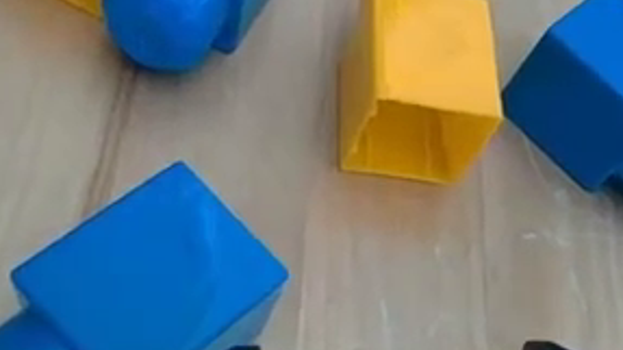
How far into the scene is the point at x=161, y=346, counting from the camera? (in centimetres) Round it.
12

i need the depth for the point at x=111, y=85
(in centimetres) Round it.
18

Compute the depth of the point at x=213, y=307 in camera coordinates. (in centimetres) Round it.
12

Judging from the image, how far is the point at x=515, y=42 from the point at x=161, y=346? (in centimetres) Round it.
15

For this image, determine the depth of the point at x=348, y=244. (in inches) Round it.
7

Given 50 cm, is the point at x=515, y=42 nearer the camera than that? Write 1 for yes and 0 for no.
1

